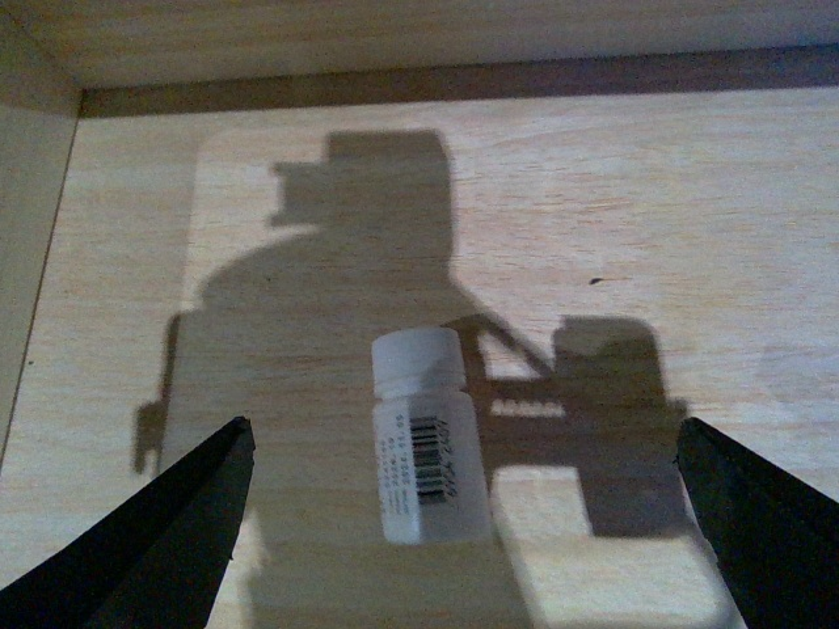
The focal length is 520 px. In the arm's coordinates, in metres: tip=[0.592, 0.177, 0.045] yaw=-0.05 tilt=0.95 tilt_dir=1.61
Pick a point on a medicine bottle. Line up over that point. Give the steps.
Medicine bottle: at (426, 439)
Going straight down, the gripper lands at: (465, 465)
Error right in the picture ≈ -0.010 m
Error up in the picture ≈ 0.005 m
Picture right, in the arm's axes = (cos(yaw), sin(yaw)) = (cos(-0.05), sin(-0.05)) = (0.999, -0.050)
Picture up, in the arm's axes = (-sin(yaw), cos(yaw)) = (0.050, 0.999)
Move = error right × picture right + error up × picture up = -0.010 × (0.999, -0.050) + 0.005 × (0.050, 0.999) = (-0.010, 0.005) m
Target = tip + move = (0.592, 0.177) + (-0.010, 0.005) = (0.582, 0.182) m
Distance to move = √((-0.010)² + 0.005²) = 0.011 m
Lined up before the move (within 0.02 m)? 0.011 < 0.02, so yes
